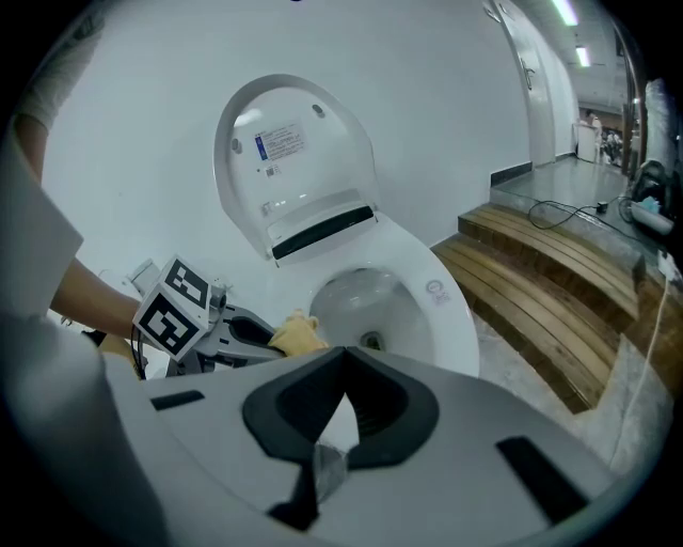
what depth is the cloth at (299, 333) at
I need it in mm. ~212 mm.
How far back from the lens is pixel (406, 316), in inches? ~15.4 in.
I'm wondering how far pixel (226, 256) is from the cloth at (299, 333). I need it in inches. ~21.6 in.
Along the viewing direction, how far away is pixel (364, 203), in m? ~0.453 m.
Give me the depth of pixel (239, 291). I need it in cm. ~63.4 cm.
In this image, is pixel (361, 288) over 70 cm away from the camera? No.
